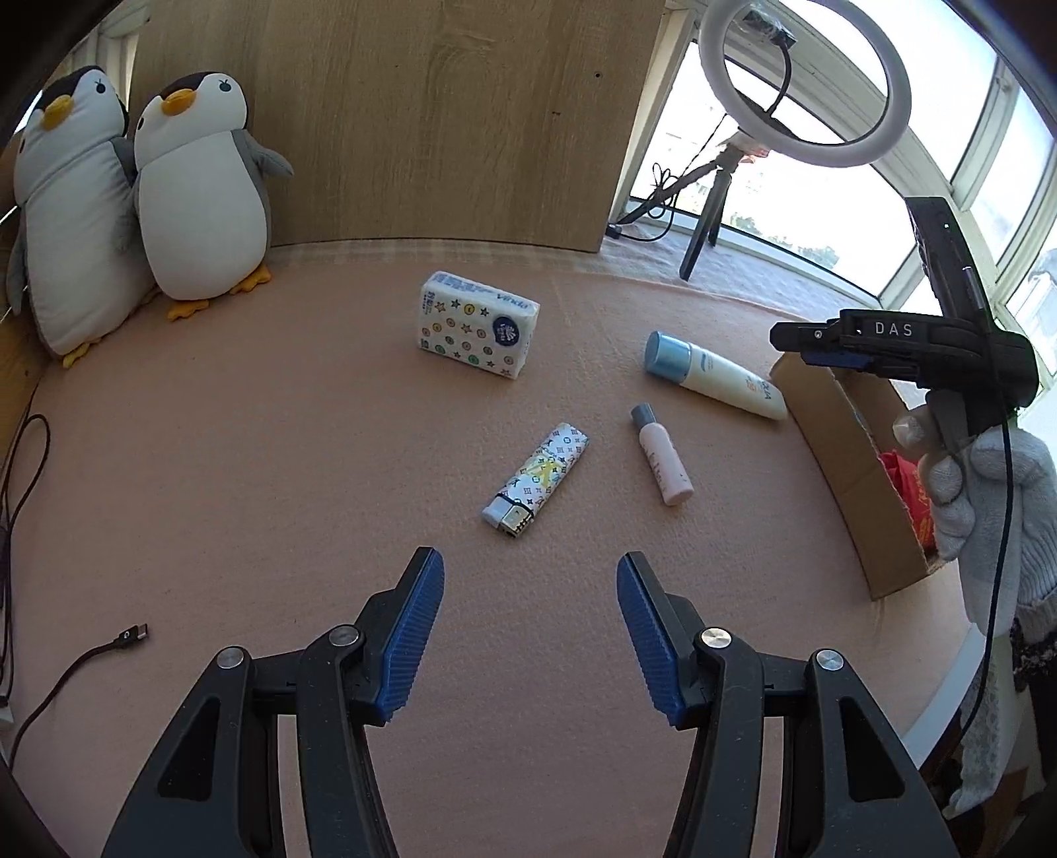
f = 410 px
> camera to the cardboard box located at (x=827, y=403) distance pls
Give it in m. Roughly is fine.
Approx. 0.29 m.
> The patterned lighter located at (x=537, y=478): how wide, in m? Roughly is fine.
Approx. 0.02 m.
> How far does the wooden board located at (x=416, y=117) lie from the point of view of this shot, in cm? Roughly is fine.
Approx. 27 cm.
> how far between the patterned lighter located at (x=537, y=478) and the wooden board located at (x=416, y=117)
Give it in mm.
Approx. 342 mm.
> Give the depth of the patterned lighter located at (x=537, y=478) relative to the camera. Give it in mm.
Approx. 225 mm.
